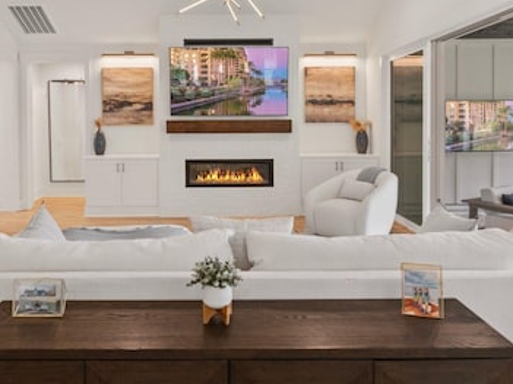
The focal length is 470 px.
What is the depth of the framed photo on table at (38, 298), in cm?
184.1
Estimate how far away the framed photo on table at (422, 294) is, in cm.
184.0
